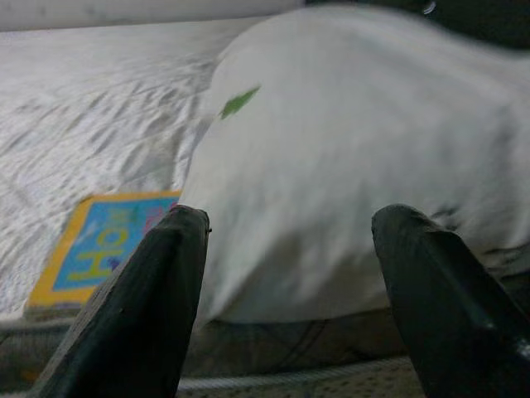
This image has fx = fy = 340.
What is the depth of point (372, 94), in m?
0.252
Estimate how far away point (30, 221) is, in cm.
40.6
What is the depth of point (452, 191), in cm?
21.2
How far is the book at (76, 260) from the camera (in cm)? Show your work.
True size ≈ 17.5 cm
Opposite edges: (33, 311), (135, 193)
Size in pixels = √((135 - 33)² + (311 - 193)²) = 156 px
Distance = focal length × true size / size in pixels = 340 × 17.5 / 156 = 38.1 cm
